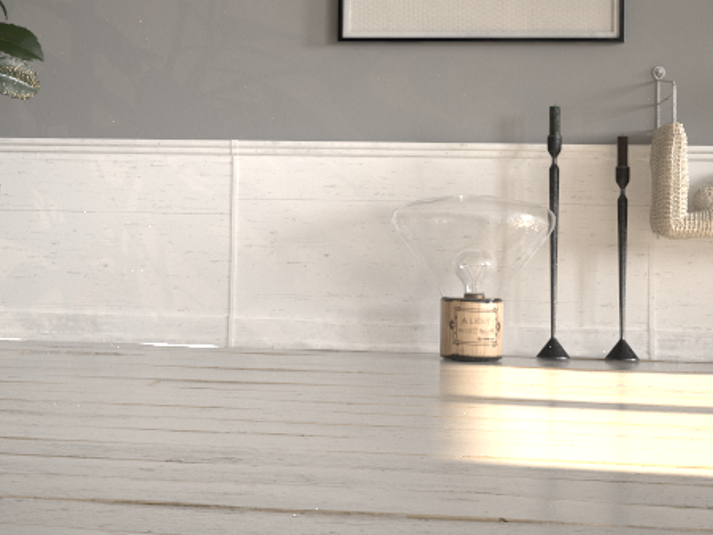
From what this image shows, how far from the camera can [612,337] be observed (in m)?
4.03

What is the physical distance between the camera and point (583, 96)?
404 centimetres

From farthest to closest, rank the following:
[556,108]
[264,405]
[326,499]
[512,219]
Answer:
[556,108] > [512,219] > [264,405] > [326,499]

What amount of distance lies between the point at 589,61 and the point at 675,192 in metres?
0.53

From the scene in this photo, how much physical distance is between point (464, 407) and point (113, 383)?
0.76m

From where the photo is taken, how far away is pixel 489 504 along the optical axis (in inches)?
67.4

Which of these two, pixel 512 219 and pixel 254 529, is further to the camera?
pixel 512 219

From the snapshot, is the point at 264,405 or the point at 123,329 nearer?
the point at 264,405

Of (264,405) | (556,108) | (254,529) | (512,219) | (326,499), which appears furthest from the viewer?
(556,108)

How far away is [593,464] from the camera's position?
2.08 m

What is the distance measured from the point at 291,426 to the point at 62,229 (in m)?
1.95

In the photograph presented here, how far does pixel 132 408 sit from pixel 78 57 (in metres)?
1.86

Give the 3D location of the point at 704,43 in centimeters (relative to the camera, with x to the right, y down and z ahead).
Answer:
(98, -63, 401)

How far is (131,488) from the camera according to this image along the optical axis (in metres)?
1.73

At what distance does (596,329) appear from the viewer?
13.2ft

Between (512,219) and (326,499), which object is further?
(512,219)

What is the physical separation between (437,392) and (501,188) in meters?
1.22

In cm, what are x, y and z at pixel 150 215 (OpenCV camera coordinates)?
(-61, -15, 411)

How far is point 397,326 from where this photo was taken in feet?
13.3

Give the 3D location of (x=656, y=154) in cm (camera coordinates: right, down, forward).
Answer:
(82, -31, 392)

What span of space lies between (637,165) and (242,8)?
1221 millimetres

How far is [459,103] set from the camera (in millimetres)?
4056

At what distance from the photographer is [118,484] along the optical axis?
175 centimetres
